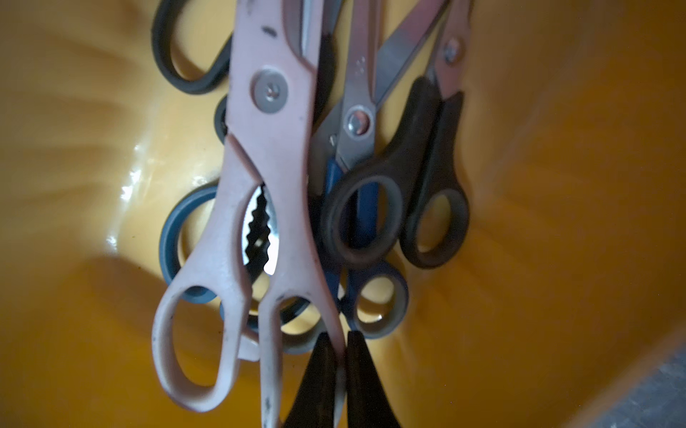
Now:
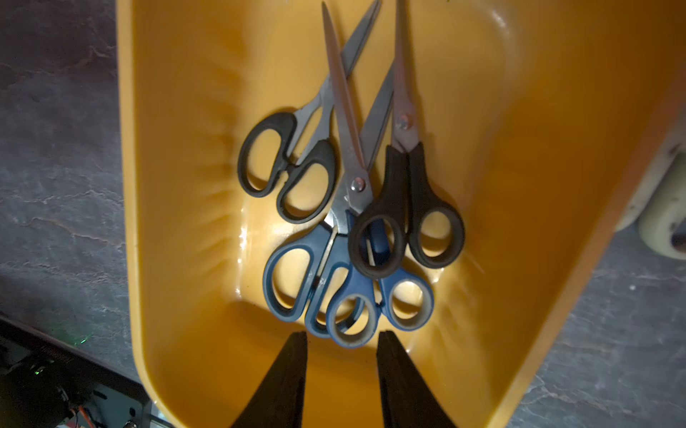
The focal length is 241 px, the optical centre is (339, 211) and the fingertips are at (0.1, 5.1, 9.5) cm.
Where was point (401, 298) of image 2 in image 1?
[368, 296]
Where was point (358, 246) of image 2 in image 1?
[339, 215]
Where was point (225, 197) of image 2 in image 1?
[120, 71]
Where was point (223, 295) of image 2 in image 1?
[82, 242]
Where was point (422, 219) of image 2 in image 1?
[430, 200]
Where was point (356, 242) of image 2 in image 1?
[339, 208]
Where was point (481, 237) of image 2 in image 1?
[488, 245]
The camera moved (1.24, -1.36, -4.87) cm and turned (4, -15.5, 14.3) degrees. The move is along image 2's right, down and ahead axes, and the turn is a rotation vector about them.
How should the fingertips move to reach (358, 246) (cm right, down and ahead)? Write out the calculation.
Same point in image 1: (339, 215)
Lens distortion: small
Without the rotation = (339, 215) rotated by (-4, 15.5, -14.3) degrees = (408, 224)
Parallax in x = 408 - 358 = 50 px
Pixels from centre = 408 - 339 = 69 px
Depth = (focal length · move right - pixels from centre · move ahead) / parallax = (241 · 1.24 - 69 · (-4.87)) / 50 = (298.84 - (-336.03)) / 50 = 634.87 / 50 = 12.7 cm
Right of the camera = (x - centre x) · depth / focal length = (358 - 339) · 12.7 / 241 = 1.0 cm
Down from the camera = (y - centre y) · depth / focal length = (246 - 211) · 12.7 / 241 = 1.8 cm
Offset = (right, down, depth) - fingertips = (1.0, 1.8, 12.7) - (0.1, 5.1, 9.5) = (0.9, -3.3, 3.2) cm
Between the fingers? no
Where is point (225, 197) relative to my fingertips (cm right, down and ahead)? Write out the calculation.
Same point in image 1: (120, 71)
Lens distortion: small
Without the rotation = (120, 71) rotated by (-4, 15.5, -14.3) degrees = (202, 154)
Parallax in y = 154 - 197 = -43 px
Pixels from centre = 154 - 211 = -57 px
Depth = (focal length · move down - pixels from centre · move ahead) / parallax = (241 · (-1.36) - (-57) · (-4.87)) / (-43) = (-327.76 - 277.59) / (-43) = -605.35 / (-43) = 14.1 cm
Right of the camera = (x - centre x) · depth / focal length = (225 - 339) · 14.1 / 241 = -6.7 cm
Down from the camera = (y - centre y) · depth / focal length = (197 - 211) · 14.1 / 241 = -0.8 cm
Offset = (right, down, depth) - fingertips = (-6.7, -0.8, 14.1) - (0.1, 5.1, 9.5) = (-6.8, -5.9, 4.6) cm
Between the fingers? no
